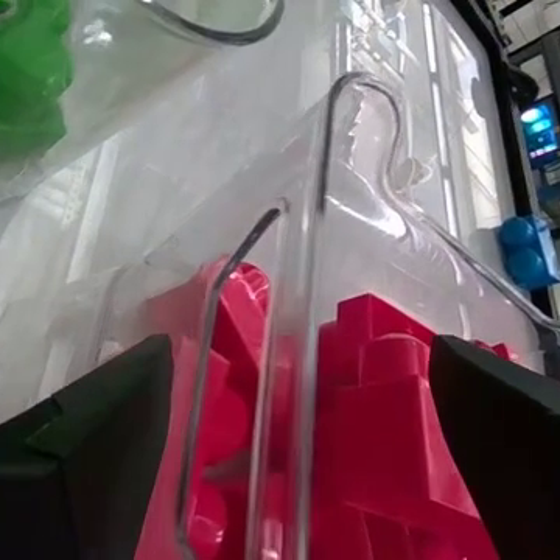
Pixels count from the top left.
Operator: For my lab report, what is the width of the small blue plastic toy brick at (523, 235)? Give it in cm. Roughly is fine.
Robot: 5 centimeters
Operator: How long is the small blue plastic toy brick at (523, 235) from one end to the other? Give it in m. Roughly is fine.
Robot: 0.07 meters
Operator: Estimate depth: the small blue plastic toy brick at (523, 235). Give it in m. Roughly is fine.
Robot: 0.47 meters
